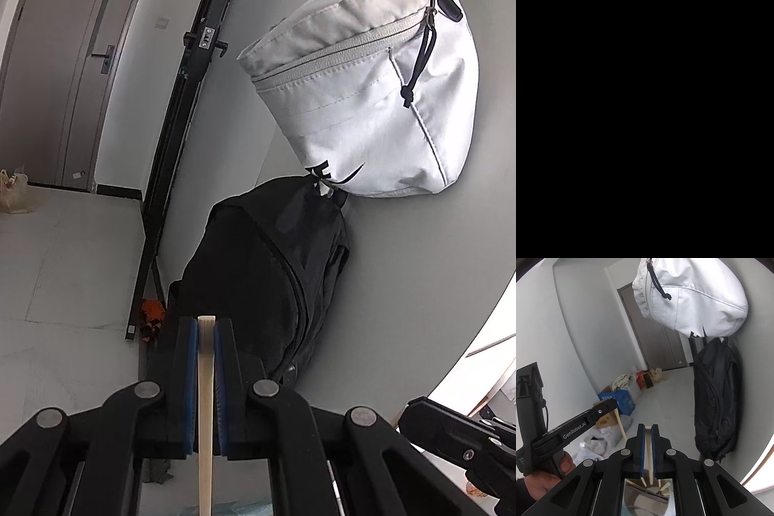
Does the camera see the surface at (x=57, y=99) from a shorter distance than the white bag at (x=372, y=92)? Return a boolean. False
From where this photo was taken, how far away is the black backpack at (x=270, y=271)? 348 mm.
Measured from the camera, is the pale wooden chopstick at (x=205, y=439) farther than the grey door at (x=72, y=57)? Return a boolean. False
